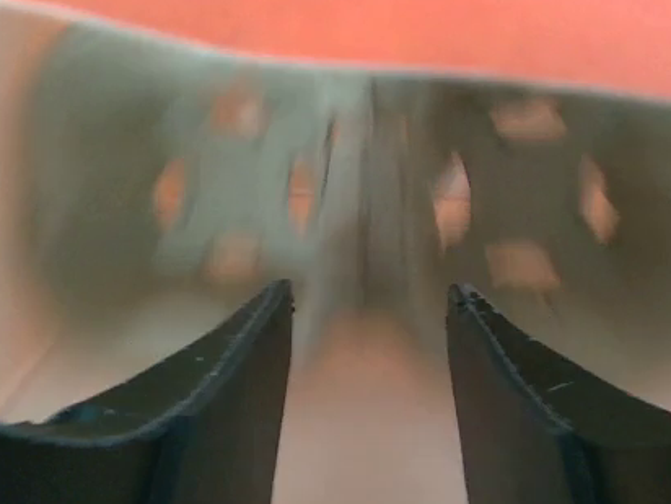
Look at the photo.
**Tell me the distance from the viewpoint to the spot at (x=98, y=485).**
It's roughly 5.2 centimeters from the lens.

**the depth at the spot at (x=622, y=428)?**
I'd estimate 6.5 centimeters.

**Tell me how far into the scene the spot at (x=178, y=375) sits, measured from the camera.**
Its depth is about 9.0 centimeters.

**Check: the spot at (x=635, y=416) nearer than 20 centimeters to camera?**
yes

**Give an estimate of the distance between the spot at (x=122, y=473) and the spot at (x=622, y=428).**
My estimate is 4.8 centimeters.

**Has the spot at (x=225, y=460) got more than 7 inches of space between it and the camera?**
no

